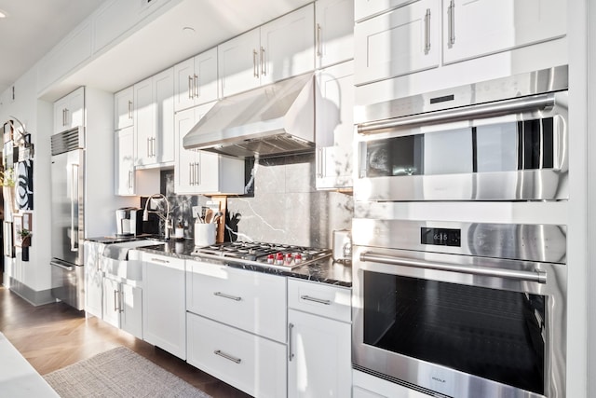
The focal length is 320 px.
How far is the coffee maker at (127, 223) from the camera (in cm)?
356.1
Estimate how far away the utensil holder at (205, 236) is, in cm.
268.4
